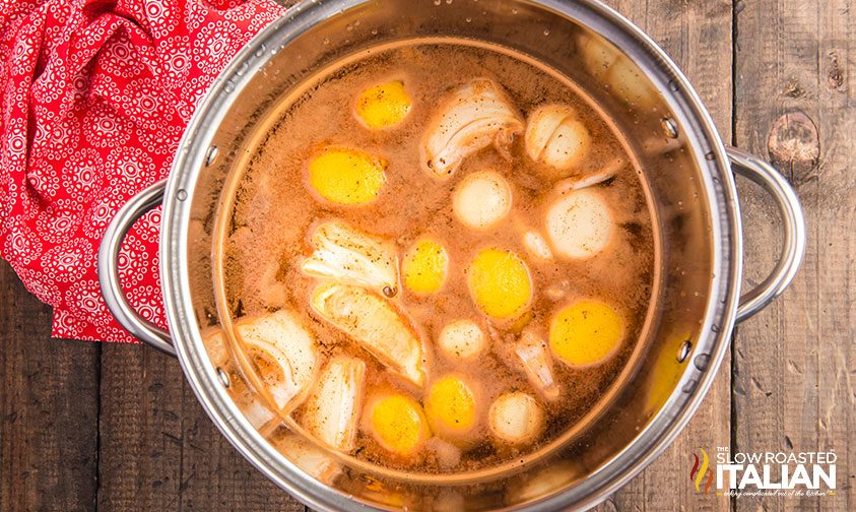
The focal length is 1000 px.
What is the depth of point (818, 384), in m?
0.835
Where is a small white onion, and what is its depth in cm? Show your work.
Pixel: (580, 225)
Edges: (567, 257), (592, 191)
Apparent size = √((592 - 567)² + (257 - 191)²) = 71 px
Real size ≈ 5.1 cm
Distance = focal length · real size / apparent size = 1000 · 5.1 / 71 = 71.8 cm
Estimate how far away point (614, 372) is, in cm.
74.2
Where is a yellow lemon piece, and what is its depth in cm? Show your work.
Pixel: (347, 175)
Edges: (309, 172), (386, 179)
Apparent size = √((386 - 309)² + (179 - 172)²) = 77 px
Real size ≈ 5.6 cm
Distance = focal length · real size / apparent size = 1000 · 5.6 / 77 = 72.7 cm
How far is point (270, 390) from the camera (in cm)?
73.9
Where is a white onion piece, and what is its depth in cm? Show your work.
Pixel: (373, 326)
Edges: (321, 285), (424, 375)
Apparent size = √((424 - 321)² + (375 - 285)²) = 137 px
Real size ≈ 9.9 cm
Distance = focal length · real size / apparent size = 1000 · 9.9 / 137 = 72.3 cm
